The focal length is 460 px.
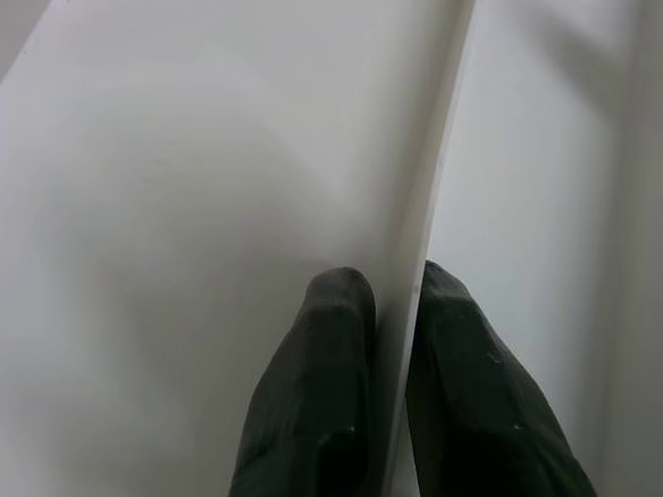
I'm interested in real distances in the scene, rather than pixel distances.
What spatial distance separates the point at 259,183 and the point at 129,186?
0.127ft

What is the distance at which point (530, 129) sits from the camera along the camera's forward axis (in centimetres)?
12.3

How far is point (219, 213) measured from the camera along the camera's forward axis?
12.1 centimetres

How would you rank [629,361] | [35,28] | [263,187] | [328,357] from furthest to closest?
[35,28], [263,187], [629,361], [328,357]

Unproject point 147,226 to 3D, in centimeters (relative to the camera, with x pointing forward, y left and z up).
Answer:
(12.4, 4.9, 0.6)

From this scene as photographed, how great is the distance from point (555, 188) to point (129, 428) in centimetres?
11.5

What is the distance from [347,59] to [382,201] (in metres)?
0.048

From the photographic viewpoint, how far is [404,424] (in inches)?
3.01

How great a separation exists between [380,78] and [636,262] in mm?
80

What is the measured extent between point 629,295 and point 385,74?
0.084 metres

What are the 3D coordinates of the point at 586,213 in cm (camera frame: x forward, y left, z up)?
(11.2, -6.3, 0.9)

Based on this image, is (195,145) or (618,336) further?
(195,145)

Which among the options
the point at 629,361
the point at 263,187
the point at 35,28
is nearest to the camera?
the point at 629,361

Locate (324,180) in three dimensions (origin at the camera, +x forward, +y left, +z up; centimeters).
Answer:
(12.0, 0.2, 1.8)

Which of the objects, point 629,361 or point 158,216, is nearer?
point 629,361

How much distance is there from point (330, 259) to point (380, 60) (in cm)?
6.3

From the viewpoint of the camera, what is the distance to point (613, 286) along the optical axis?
102mm

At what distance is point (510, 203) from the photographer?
113 mm

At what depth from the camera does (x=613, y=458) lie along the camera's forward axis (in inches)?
3.37

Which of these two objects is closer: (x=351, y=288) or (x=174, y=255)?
(x=351, y=288)

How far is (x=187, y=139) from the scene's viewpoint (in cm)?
13.4

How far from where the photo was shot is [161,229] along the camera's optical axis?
123mm

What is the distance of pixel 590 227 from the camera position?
0.361 ft
